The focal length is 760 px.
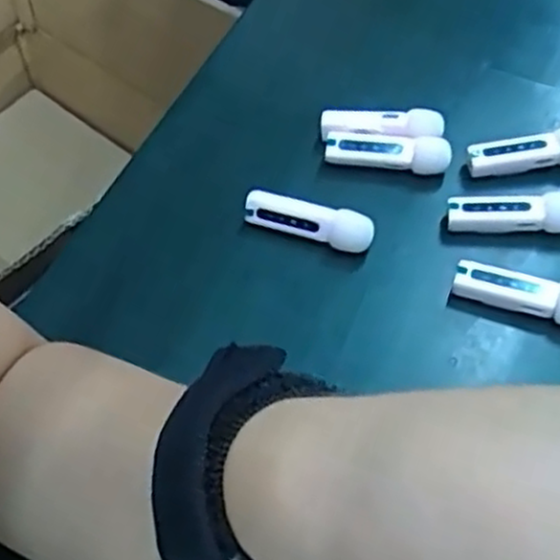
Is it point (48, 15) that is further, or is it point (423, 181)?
point (48, 15)

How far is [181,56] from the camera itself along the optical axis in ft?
2.296

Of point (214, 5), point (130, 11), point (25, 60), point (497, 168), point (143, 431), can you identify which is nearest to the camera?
point (143, 431)

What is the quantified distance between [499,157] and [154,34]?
42.0cm

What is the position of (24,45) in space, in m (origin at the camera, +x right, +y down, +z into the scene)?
(-0.297, -0.273, 0.872)

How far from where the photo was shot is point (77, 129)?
91.7 centimetres

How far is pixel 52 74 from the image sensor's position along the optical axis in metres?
0.886

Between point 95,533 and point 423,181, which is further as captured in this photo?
point 423,181

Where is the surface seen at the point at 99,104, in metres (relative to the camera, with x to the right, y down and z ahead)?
(-0.209, -0.203, 0.872)

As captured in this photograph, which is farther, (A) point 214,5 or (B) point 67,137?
(B) point 67,137

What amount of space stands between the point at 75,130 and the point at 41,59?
0.091 m

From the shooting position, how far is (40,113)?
0.927m

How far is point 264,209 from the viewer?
1.245 feet

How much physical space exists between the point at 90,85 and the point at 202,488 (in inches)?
30.65

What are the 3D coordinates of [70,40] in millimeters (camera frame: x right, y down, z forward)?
(-226, -258, 809)

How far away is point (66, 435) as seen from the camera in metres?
0.229

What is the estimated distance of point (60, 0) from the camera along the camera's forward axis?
30.34 inches

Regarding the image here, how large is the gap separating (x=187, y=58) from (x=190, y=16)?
5.4 cm

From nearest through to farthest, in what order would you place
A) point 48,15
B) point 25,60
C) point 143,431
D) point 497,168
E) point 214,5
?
point 143,431 → point 497,168 → point 214,5 → point 48,15 → point 25,60

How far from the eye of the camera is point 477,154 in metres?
0.392

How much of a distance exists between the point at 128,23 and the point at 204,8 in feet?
0.394

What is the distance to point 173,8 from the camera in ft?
2.143
